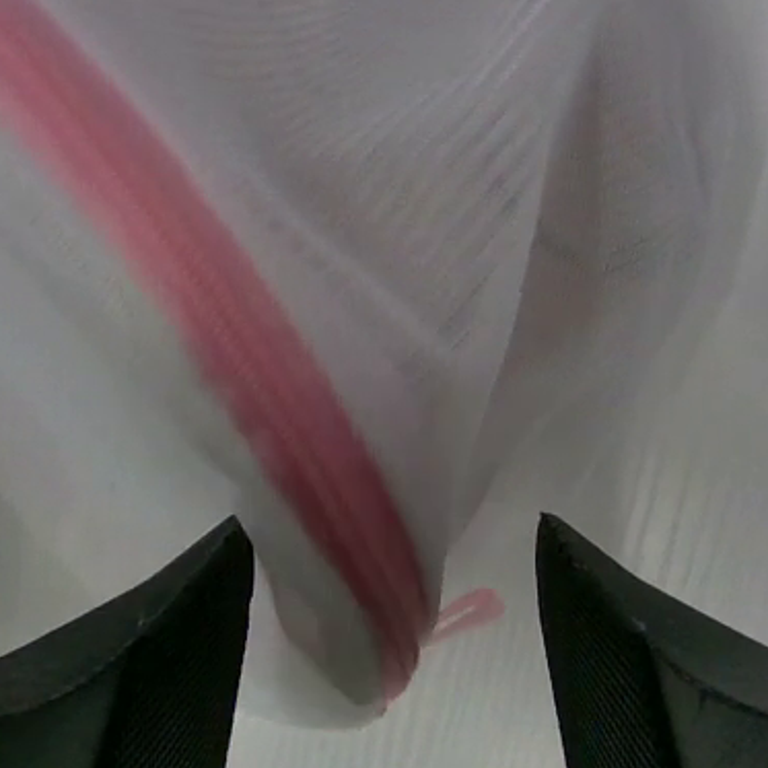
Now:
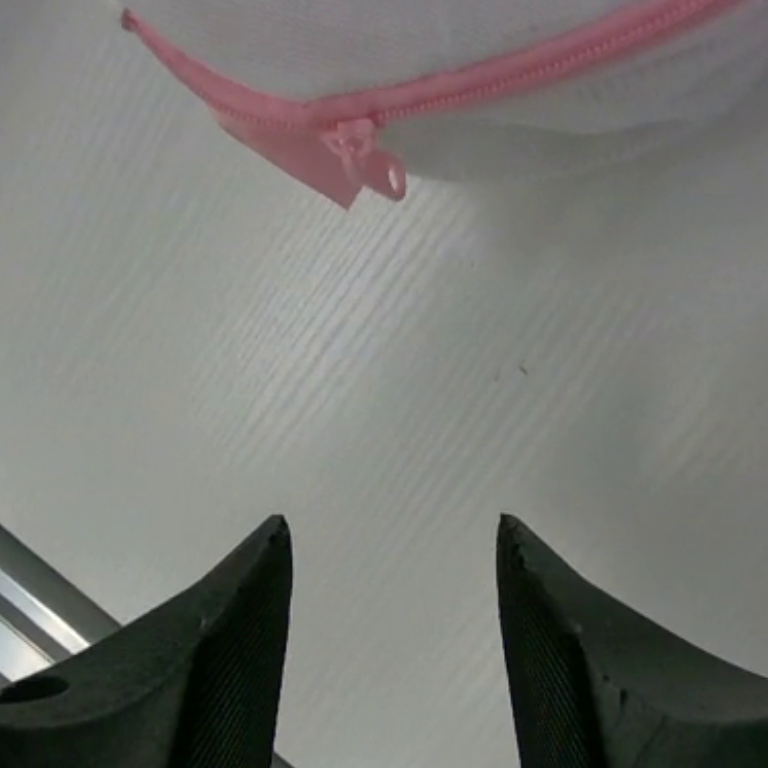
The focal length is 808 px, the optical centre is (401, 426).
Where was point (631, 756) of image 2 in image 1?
on the gripper
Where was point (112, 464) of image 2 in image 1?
out of view
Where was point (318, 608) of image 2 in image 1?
out of view
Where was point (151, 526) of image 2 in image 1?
out of view
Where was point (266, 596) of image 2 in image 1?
on the gripper
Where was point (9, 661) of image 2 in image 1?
out of view
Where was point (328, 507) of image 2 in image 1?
out of view
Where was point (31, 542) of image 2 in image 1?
out of view
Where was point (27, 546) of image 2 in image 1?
out of view
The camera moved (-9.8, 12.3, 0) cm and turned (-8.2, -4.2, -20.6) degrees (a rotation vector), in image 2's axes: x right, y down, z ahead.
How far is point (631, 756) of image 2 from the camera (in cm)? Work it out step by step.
Match in image 1: it moves with the camera, so can't triangulate
Depth by eye ≈ 6.0 cm
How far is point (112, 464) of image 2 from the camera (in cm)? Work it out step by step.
Match in image 1: out of view, so can't triangulate
Depth by eye ≈ 28.9 cm
